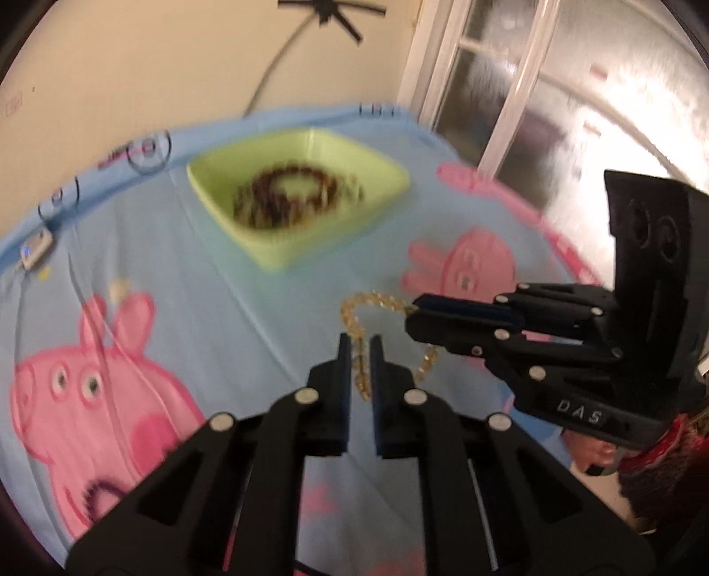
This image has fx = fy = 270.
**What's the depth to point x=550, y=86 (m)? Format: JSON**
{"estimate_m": 0.320}

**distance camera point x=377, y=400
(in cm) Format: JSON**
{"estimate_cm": 8.0}

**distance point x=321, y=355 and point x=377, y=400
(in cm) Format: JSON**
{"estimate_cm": 10.3}

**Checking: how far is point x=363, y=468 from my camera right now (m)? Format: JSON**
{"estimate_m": 0.134}

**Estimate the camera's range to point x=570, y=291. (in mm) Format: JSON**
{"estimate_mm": 139}

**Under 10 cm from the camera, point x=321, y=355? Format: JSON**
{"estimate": false}

